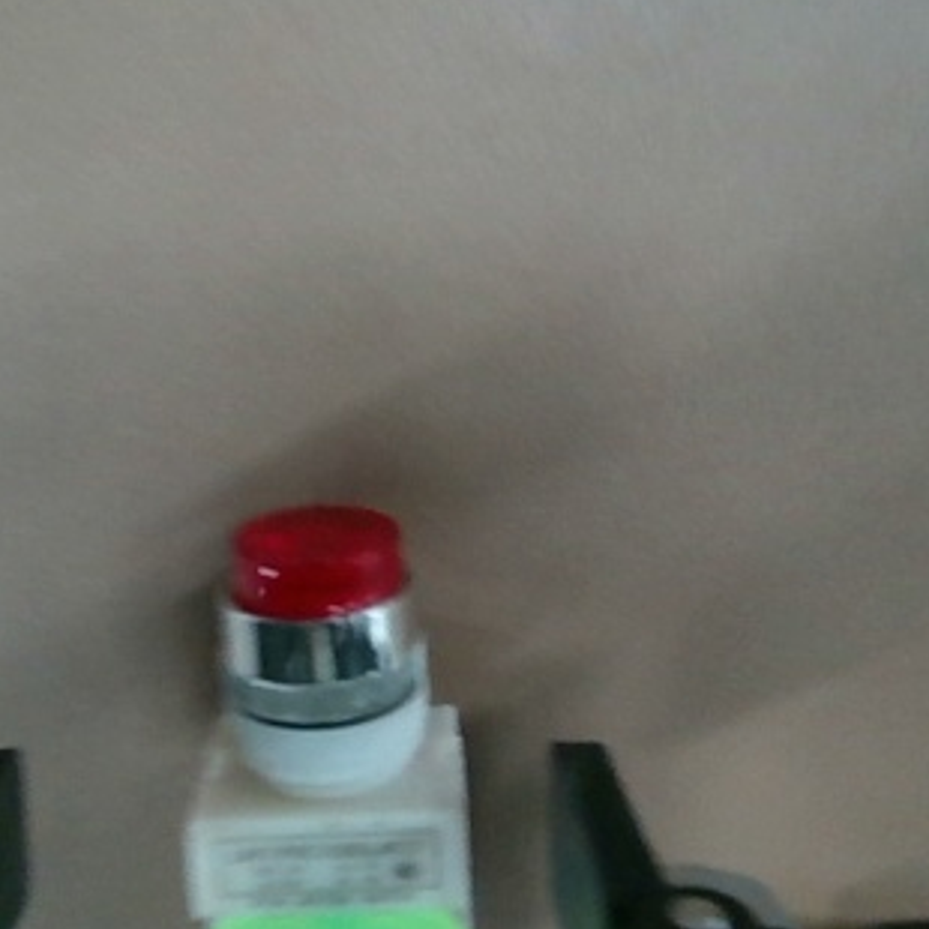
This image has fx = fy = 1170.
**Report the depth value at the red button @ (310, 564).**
15.2 cm.

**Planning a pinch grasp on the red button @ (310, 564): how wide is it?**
2.2 cm.

